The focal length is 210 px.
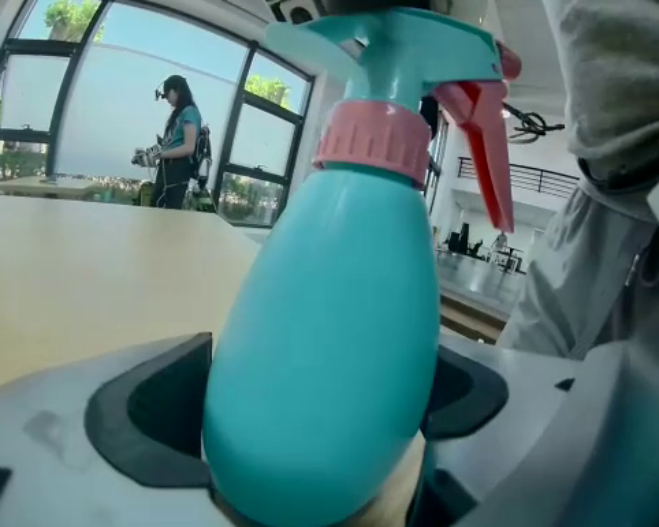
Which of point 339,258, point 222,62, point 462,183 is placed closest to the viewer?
point 339,258

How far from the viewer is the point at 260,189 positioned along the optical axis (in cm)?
239.5

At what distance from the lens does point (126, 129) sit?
1.117m

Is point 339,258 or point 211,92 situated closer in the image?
point 339,258

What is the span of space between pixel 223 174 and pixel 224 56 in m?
1.357

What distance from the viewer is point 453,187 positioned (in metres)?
7.438

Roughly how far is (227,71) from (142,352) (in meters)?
2.698

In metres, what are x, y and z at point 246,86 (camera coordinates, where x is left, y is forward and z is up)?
(0.900, 1.703, 1.978)

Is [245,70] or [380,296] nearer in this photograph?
[380,296]

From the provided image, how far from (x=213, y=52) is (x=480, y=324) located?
3731 mm

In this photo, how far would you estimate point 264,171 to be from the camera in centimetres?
231.2

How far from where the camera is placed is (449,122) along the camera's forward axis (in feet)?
20.396

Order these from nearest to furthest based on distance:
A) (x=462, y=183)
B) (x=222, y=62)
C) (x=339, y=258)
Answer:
(x=339, y=258), (x=222, y=62), (x=462, y=183)

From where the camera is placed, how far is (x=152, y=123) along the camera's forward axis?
1.262 m

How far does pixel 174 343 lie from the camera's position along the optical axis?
11.9 centimetres

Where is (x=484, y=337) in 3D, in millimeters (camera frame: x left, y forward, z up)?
(-1285, 1515, -644)

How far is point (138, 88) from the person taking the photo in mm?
1013

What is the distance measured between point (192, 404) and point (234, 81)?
271.3 centimetres

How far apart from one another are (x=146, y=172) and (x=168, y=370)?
229.7cm

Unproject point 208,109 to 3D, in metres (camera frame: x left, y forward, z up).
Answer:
(1.238, 1.566, 1.576)

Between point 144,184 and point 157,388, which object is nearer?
point 157,388

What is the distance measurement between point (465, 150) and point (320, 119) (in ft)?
25.313

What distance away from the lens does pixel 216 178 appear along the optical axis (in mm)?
1915
